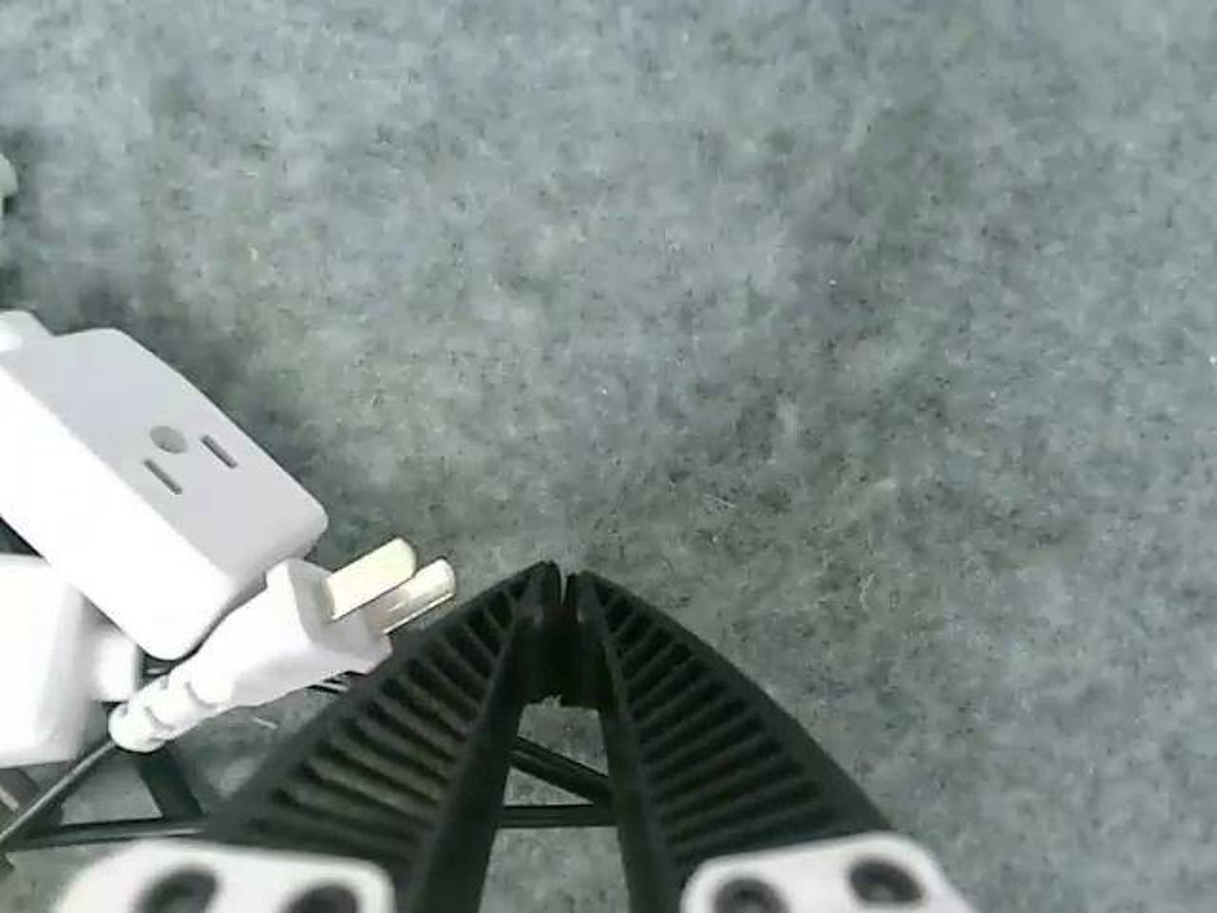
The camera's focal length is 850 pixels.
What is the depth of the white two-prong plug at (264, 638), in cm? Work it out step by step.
Real span: about 4.7 cm
Endpoints: (155, 679), (451, 569)
Apparent span = sqrt((451 - 155)^2 + (679 - 569)^2) = 316 px
Distance from the camera = focal length * real span / apparent span = 850 * 4.7 / 316 = 12.6 cm
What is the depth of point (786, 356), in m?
0.16
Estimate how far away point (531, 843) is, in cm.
14.9
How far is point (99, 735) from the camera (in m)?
0.13
